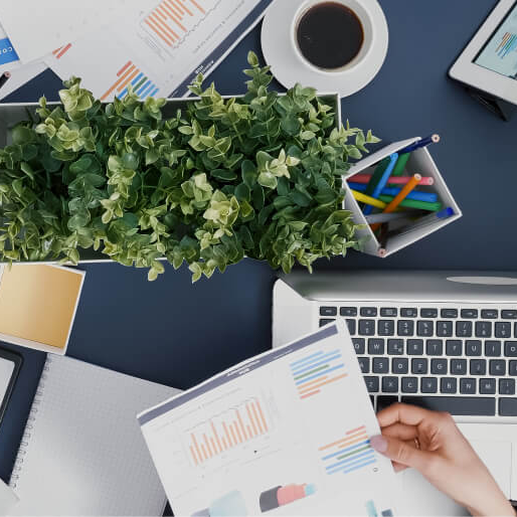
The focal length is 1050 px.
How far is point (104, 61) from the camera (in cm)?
106.7
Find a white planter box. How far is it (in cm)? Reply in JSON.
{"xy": [19, 112], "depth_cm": 96.6}
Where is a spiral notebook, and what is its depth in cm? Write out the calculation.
Pixel: (87, 445)
Edges: (82, 513), (95, 366)
Apparent size = √((95 - 82)² + (513 - 366)²) = 148 px
Real size ≈ 14.8 cm
Distance = focal length × real size / apparent size = 1050 × 14.8 / 148 = 105.0 cm
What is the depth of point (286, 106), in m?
0.85
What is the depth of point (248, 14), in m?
1.06
